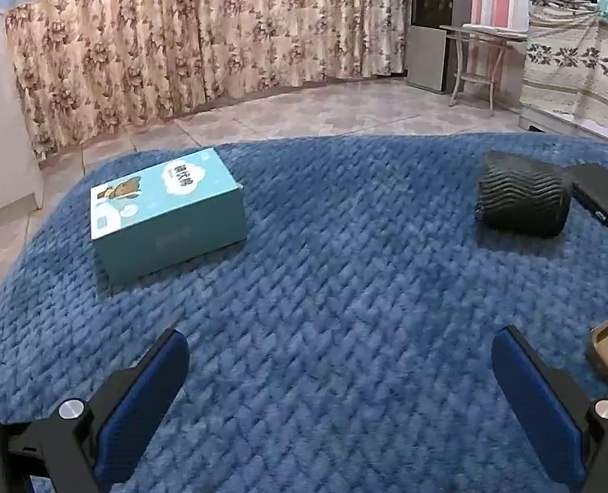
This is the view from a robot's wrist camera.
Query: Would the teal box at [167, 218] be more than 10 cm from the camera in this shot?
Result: Yes
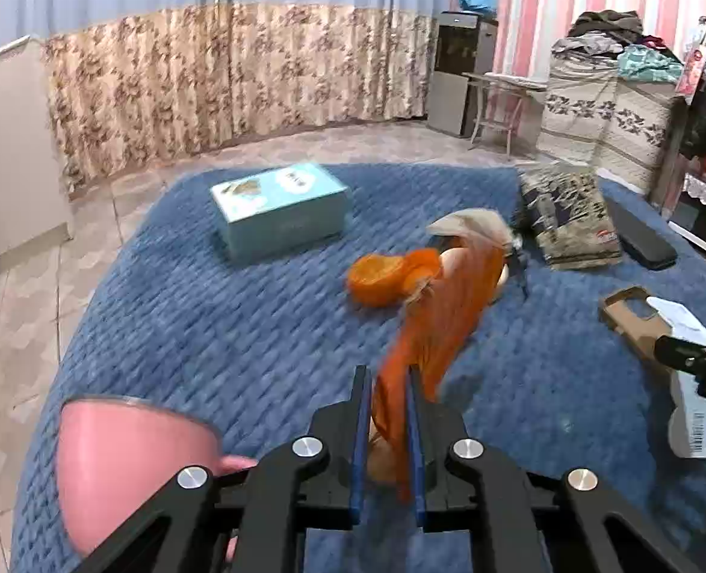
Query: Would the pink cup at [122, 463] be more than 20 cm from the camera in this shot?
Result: No
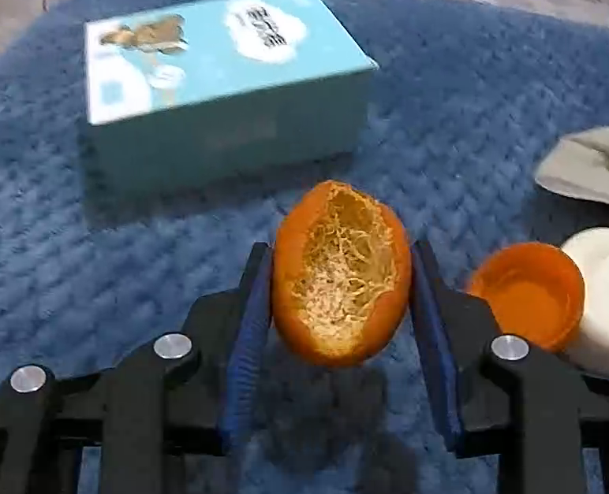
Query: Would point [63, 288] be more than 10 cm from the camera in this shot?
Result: Yes
